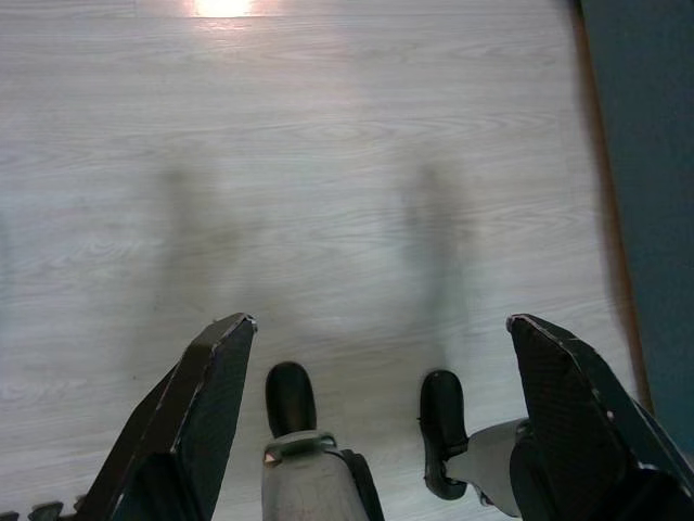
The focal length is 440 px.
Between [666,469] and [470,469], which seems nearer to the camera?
[666,469]

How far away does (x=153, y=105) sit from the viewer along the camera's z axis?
2.179 feet

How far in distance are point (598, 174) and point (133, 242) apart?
0.800 metres

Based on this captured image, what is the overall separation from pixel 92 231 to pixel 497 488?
606 mm

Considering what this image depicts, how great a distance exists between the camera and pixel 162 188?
2.129 ft

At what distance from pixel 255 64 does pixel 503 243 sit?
1.634 feet

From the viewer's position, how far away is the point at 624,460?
0.067 metres

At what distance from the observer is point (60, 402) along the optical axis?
1.953ft

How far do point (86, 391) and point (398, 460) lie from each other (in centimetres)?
45.3

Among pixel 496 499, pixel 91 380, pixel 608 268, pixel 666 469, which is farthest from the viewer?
pixel 608 268

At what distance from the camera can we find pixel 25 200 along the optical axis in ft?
2.019

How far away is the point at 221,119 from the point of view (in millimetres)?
678

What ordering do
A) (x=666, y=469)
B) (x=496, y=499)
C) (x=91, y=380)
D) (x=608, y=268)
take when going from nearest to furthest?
1. (x=666, y=469)
2. (x=496, y=499)
3. (x=91, y=380)
4. (x=608, y=268)

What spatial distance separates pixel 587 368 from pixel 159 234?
2.116 ft

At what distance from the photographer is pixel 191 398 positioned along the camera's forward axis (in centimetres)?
7.6

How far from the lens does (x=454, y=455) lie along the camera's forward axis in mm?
588

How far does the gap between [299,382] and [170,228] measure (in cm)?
28.9

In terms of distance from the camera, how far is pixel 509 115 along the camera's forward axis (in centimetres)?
81.9

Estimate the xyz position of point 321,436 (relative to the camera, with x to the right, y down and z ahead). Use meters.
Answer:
(-0.024, 0.144, 0.362)

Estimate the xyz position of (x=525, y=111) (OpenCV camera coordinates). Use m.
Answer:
(0.328, -0.279, 0.835)

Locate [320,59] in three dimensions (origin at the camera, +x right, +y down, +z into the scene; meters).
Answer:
(-0.051, -0.331, 0.733)

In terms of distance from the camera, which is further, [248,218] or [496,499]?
[248,218]

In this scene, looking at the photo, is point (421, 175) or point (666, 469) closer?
point (666, 469)
